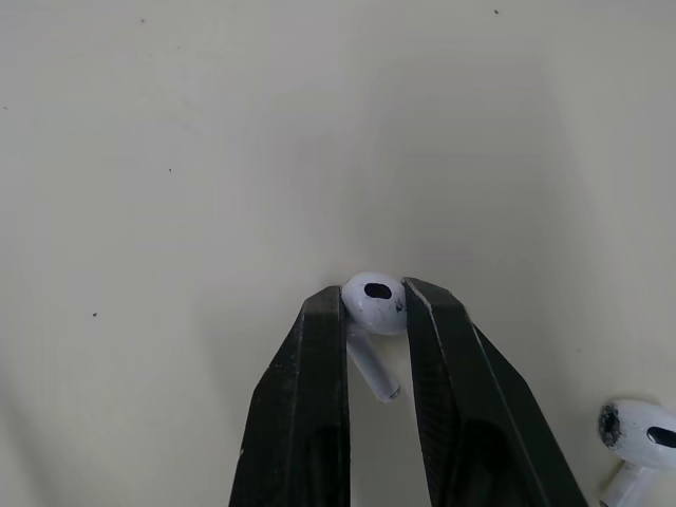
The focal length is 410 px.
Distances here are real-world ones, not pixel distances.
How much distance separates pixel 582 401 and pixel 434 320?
0.198 feet

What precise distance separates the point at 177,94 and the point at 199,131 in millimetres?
11

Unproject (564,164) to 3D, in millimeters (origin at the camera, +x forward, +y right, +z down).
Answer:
(105, 58, -23)

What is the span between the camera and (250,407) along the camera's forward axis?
0.065 meters

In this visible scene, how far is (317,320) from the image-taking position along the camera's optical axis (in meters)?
0.077

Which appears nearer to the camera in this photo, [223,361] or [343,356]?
[343,356]

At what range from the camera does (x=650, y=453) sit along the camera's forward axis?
0.318 ft

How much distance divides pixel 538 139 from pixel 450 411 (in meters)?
0.076

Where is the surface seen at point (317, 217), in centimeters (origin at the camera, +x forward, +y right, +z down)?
(10.2, -0.6, -0.9)

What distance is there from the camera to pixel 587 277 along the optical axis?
106 millimetres

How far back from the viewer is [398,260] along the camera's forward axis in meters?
0.103

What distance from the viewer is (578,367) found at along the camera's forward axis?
105 mm

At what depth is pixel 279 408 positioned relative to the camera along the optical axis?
6.4 centimetres

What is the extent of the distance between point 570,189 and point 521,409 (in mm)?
68

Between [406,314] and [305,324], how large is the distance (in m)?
0.027

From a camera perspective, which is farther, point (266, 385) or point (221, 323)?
point (221, 323)

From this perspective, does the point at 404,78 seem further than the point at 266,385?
Yes

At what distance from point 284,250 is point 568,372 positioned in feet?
0.258

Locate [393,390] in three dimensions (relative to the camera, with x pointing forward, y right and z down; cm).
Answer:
(9.8, 1.3, 3.2)

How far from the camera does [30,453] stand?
102 millimetres

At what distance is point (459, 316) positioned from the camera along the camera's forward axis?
0.076 metres
